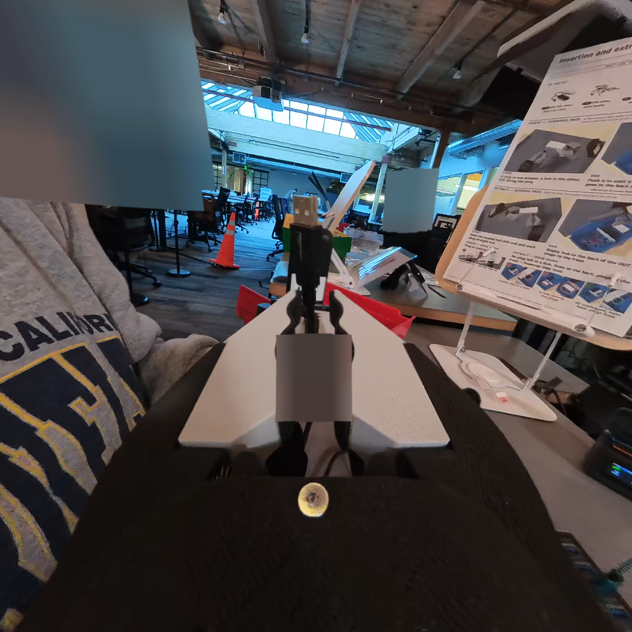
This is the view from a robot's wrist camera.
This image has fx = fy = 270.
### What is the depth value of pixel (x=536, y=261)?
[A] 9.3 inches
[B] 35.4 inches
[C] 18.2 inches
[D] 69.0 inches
C

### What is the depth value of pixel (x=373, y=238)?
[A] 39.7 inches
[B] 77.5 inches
B

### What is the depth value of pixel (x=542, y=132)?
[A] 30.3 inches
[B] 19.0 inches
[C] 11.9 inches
B

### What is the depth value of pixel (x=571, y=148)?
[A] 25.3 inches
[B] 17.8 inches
B

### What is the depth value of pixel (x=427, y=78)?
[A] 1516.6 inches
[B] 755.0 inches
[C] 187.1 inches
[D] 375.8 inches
C

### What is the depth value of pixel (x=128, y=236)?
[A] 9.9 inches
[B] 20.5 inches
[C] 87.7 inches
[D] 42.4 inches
C

